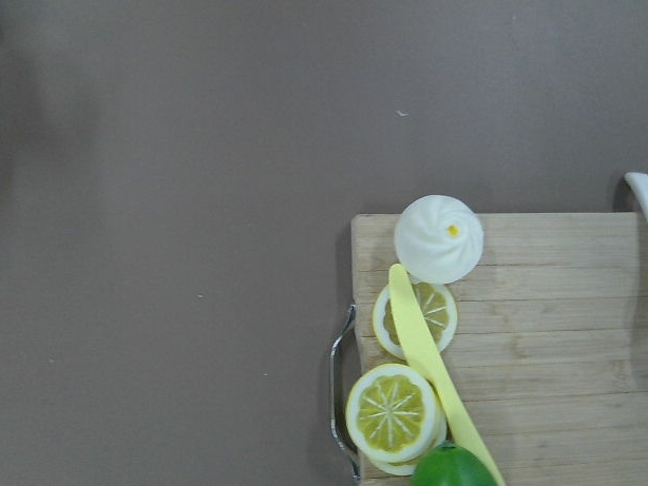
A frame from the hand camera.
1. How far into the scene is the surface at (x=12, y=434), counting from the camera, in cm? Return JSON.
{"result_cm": 31.1}
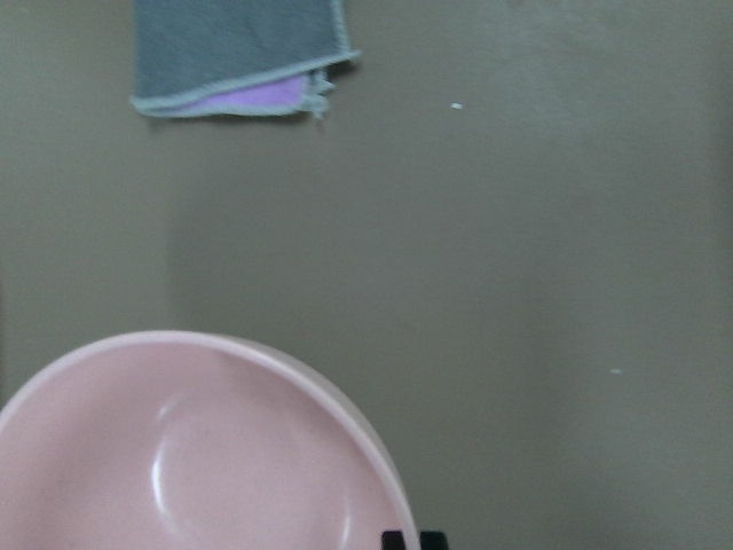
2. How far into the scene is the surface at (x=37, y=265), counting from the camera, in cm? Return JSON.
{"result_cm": 34.3}
